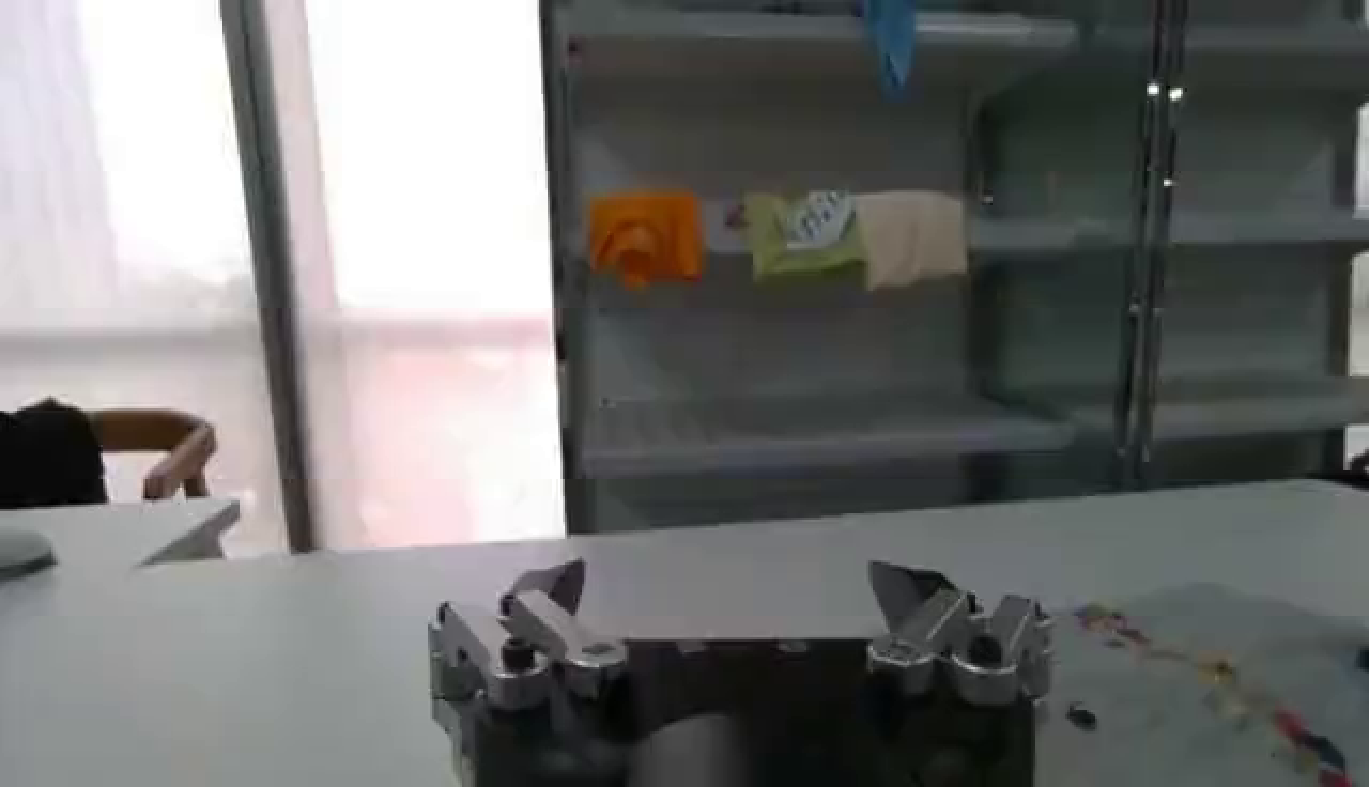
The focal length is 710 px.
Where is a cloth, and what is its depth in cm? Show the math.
Position in the image: (910, 223)
Edges: (907, 192), (916, 281)
Size in pixels = √((916 − 907)² + (281 − 192)²) = 89 px
Actual size ≈ 15.3 cm
Depth = focal length × actual size ÷ size in pixels = 710 × 15.3 ÷ 89 = 122.1 cm
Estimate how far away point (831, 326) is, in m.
1.59
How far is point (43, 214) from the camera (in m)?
1.60
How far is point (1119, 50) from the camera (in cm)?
117.0
